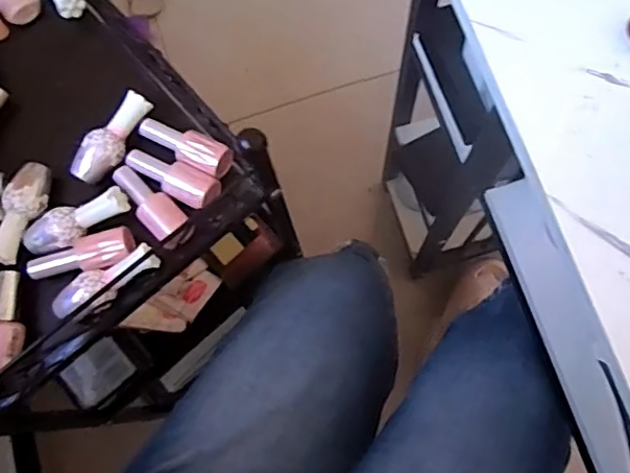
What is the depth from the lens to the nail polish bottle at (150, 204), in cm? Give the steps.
Edge pixels: (117, 168), (176, 233)
Real size across the view ~ 7.7 cm
Size in pixels = sqrt((176 - 117)**2 + (233 - 168)**2) = 88 px
Focal length ~ 580 px
Depth = focal length * real size / size in pixels = 580 * 7.7 / 88 = 50.8 cm
